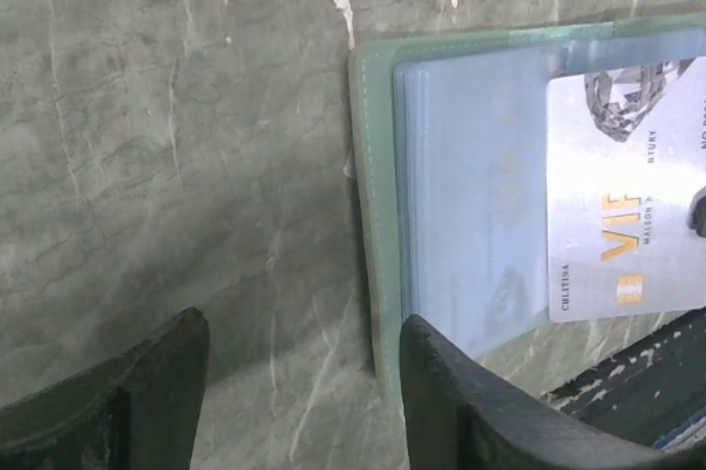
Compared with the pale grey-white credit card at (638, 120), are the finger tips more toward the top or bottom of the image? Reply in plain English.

The finger tips are nearer the bottom of the image than the pale grey-white credit card at (638, 120).

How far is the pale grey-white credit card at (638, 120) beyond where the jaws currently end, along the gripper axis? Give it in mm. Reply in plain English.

Still 66 mm.

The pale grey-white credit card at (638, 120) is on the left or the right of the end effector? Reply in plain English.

Right, as far as I can tell.

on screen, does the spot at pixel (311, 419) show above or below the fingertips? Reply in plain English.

In the shot, the spot at pixel (311, 419) is below the fingertips.

